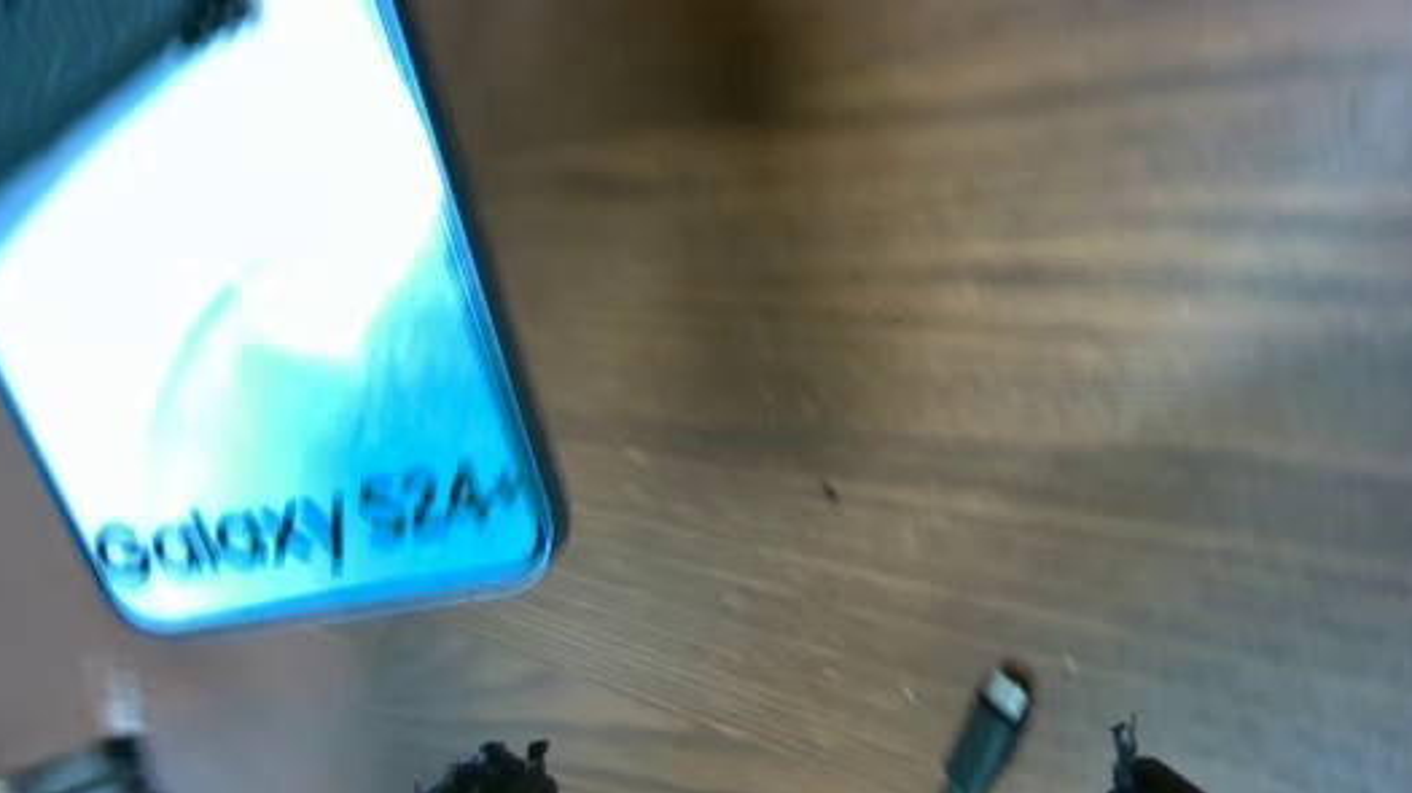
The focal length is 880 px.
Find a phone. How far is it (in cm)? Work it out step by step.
Position in the image: (256, 372)
Edges: (156, 61), (331, 611)
Size in the image = √((331 - 156)² + (611 - 61)²) = 577 px
True size ≈ 7.5 cm
Depth = focal length × true size / size in the image = 880 × 7.5 / 577 = 11.4 cm
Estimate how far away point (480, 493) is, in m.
0.119
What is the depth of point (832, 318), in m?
0.191
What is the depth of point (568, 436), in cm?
25.9
